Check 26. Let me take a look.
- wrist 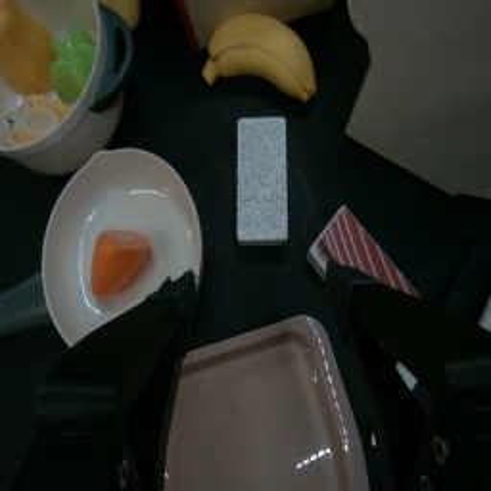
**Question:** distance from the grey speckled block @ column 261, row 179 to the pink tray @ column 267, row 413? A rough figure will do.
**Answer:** 11 cm

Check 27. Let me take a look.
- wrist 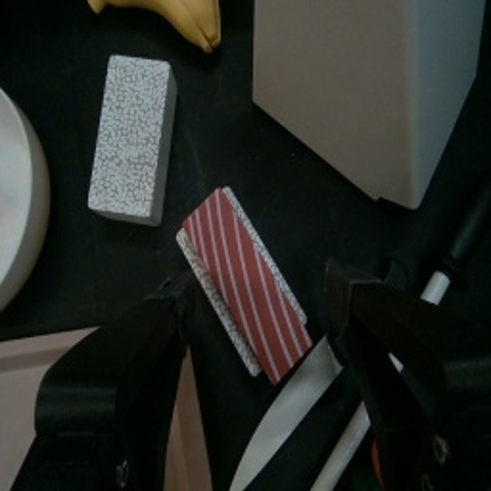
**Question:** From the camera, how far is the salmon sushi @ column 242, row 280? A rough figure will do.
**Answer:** 13 cm

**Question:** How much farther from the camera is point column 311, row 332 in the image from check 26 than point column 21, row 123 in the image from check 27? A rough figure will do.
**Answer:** 5 cm

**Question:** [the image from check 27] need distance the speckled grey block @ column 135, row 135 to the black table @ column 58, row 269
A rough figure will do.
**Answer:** 6 cm

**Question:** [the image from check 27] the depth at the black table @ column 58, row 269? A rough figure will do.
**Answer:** 15 cm

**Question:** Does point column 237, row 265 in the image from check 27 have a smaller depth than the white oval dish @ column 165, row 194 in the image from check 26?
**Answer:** yes

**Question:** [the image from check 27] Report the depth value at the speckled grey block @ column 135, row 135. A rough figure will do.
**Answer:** 15 cm

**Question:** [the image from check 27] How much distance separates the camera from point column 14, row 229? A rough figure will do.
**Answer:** 15 cm

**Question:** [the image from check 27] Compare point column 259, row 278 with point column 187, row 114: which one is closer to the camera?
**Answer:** point column 259, row 278

